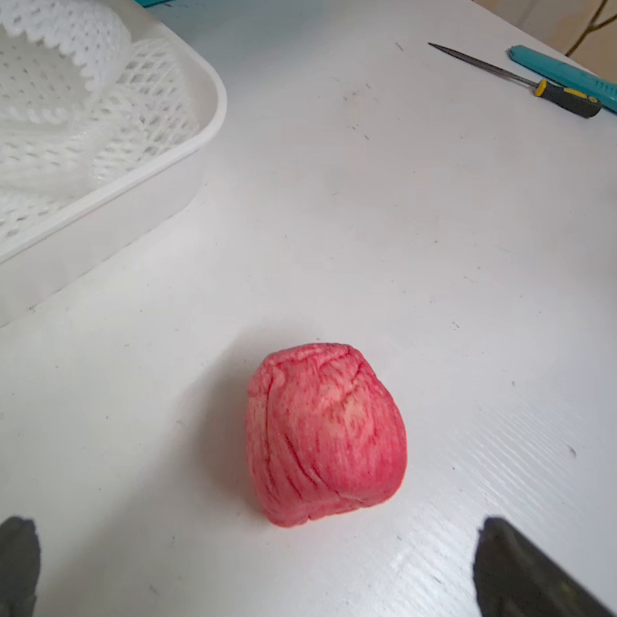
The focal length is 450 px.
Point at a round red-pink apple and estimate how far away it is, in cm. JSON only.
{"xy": [327, 433], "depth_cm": 16.5}
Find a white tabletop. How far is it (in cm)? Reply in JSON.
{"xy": [483, 221], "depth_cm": 33.6}
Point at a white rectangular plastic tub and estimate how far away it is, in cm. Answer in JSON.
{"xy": [64, 277], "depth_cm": 23.9}
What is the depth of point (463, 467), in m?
0.236
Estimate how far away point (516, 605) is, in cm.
8.0
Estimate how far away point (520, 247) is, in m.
0.329
